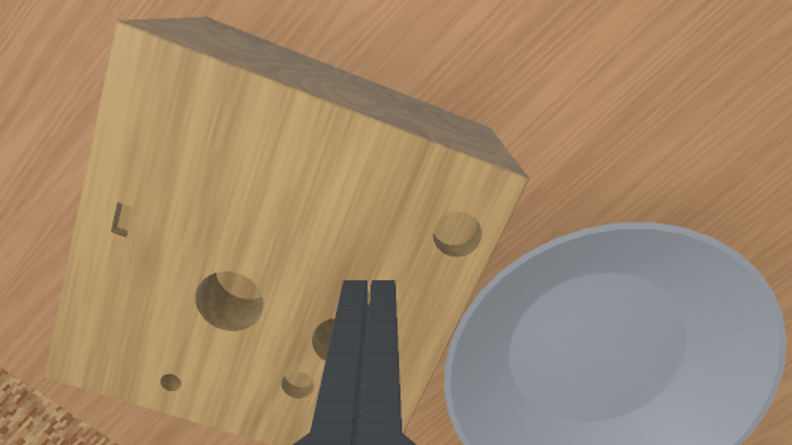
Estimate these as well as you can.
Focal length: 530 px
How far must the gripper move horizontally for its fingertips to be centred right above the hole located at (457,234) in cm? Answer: 3
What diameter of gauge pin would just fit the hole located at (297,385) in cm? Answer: 1
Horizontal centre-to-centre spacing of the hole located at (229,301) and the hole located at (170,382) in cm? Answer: 4
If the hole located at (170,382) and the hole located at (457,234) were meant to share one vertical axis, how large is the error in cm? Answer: 11
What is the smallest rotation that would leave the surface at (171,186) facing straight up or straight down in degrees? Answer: 0
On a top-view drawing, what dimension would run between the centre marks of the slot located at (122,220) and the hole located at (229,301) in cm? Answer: 4
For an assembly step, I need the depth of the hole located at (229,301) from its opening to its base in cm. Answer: 2
